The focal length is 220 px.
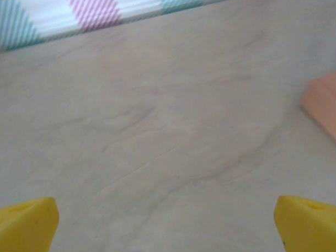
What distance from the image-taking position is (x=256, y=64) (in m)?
0.319

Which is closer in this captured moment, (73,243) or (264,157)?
(73,243)

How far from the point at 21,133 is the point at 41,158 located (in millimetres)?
64

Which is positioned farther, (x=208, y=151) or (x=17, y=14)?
(x=17, y=14)

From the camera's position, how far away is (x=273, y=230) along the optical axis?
194 mm

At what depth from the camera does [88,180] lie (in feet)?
0.804

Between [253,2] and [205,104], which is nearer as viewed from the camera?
[205,104]

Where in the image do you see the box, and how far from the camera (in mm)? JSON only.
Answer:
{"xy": [326, 104], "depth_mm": 232}

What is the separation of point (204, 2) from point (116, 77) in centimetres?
27.0

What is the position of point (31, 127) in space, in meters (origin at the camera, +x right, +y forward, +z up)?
(-0.196, 0.304, -0.002)

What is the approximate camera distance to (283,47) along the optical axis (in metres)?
0.333

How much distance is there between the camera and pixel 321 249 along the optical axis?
0.068m

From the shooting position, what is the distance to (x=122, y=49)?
38.4 cm

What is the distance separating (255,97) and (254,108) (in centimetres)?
1.8

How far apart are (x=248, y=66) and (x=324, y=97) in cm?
11.4

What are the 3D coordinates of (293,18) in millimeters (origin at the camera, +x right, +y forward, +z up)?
(216, 374, 186)

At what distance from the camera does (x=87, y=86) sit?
33.9 centimetres

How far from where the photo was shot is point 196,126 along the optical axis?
27.0 centimetres
